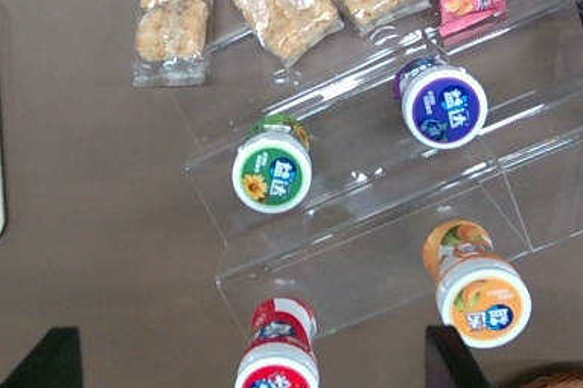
Operator: When passing the green gum over to the blue-lidded bottle at (442, 104), does the object travel leftward in the photo?
Robot: No
Operator: With the camera looking straight north, which compass direction, west or east, leads from the green gum toward the blue-lidded bottle at (442, 104)?
Robot: East
